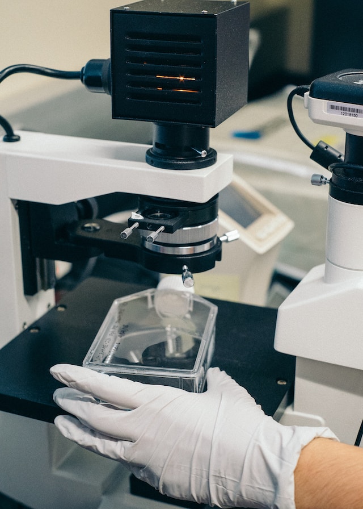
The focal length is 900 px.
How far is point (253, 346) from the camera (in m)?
0.689
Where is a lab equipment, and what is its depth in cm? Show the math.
Position in the image: (156, 338)
Edge pixels: (89, 347), (214, 333)
Size in pixels = √((214 - 89)² + (347 - 333)²) = 126 px
True size ≈ 9.0 cm
Depth = focal length · true size / size in pixels = 900 · 9.0 / 126 = 64.3 cm
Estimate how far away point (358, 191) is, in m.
0.565
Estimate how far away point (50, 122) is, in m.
0.812
